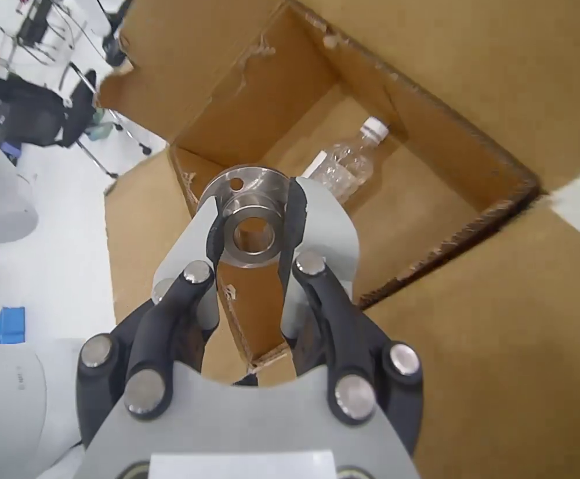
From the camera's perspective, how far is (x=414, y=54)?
7.06 inches

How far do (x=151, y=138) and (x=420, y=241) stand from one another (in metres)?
2.06

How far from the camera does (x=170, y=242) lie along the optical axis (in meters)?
0.29

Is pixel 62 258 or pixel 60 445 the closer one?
pixel 60 445

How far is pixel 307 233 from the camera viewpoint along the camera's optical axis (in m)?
0.10

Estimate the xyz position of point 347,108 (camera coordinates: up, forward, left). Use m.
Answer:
(0.183, 0.386, -0.079)

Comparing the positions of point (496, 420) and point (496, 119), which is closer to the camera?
point (496, 420)

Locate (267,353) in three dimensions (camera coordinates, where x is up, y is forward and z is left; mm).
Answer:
(-95, 242, 21)

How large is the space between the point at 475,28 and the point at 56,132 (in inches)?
82.56

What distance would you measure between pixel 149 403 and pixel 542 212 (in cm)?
18.8

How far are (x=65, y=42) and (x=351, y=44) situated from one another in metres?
5.08

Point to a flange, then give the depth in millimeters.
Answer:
[243,185], 126 millimeters

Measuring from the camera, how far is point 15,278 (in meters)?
2.85

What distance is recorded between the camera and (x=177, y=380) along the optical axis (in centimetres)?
6.3

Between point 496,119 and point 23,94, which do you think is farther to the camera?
point 23,94

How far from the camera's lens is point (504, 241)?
0.16 m

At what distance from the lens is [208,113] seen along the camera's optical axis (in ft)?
1.10

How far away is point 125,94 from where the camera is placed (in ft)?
0.92
